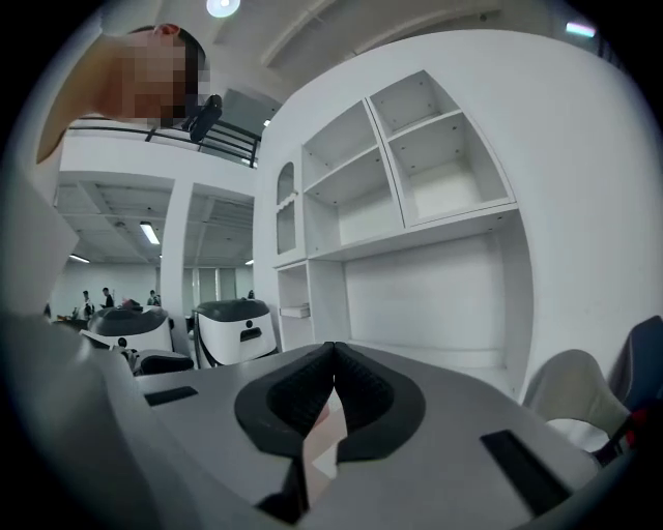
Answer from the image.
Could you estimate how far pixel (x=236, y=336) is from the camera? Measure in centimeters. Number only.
86.3
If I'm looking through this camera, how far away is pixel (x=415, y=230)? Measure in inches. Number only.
14.7
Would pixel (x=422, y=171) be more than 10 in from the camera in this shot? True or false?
True
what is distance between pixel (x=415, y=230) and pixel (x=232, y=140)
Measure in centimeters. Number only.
299.2
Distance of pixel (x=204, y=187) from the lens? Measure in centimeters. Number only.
141.2
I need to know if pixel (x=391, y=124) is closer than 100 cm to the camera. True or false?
True
